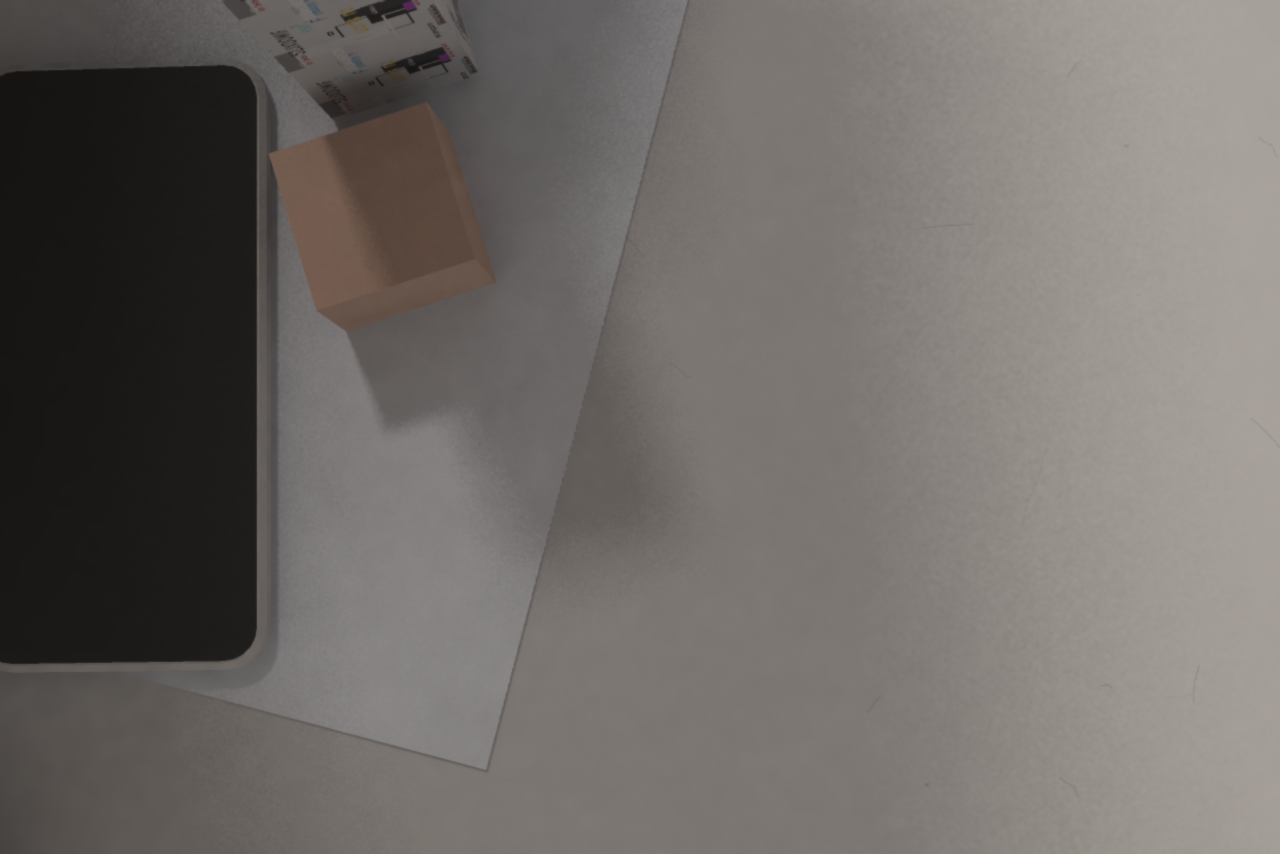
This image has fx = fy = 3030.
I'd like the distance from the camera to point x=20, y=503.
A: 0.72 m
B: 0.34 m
A: 0.72 m
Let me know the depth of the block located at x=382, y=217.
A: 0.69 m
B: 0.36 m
A: 0.69 m
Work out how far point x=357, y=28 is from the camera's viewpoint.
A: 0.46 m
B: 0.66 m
B: 0.66 m
